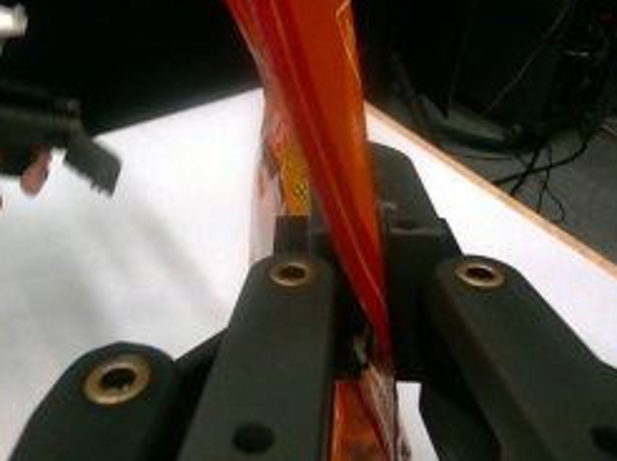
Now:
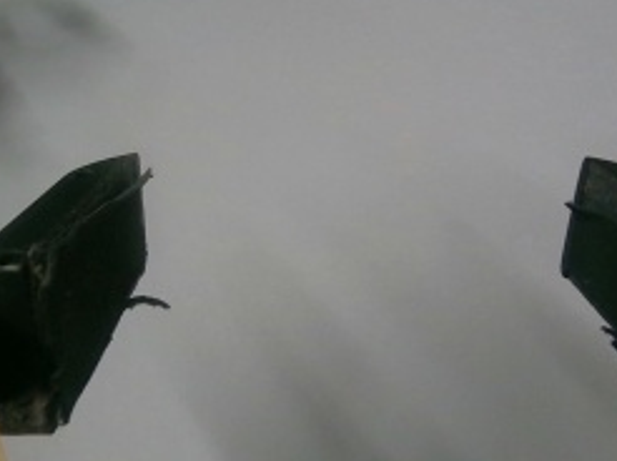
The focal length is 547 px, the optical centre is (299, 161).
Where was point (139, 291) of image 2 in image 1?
out of view
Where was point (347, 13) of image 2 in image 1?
hidden
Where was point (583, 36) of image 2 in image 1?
hidden
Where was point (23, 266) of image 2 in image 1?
on the gripper
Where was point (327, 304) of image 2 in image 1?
out of view
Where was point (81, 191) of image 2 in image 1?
on the gripper
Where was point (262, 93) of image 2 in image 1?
hidden
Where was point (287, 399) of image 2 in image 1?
out of view
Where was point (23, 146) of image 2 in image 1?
hidden
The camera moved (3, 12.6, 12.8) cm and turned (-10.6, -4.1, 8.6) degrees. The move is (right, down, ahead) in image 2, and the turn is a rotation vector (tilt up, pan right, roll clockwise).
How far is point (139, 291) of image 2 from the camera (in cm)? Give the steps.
Same point in image 1: out of view, so can't triangulate
Depth by eye ≈ 21.3 cm
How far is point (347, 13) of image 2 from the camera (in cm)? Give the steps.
Same point in image 1: hidden, so can't triangulate
Depth by eye ≈ 33.1 cm
